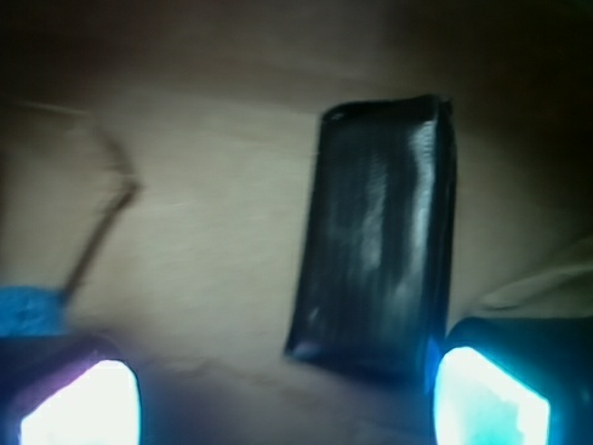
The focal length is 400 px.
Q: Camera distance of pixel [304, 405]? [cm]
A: 9.8
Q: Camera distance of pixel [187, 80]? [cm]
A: 10.7
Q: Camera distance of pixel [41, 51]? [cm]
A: 10.5
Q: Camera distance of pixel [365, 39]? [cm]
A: 9.6
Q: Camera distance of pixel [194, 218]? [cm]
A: 10.5
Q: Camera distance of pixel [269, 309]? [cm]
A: 10.2
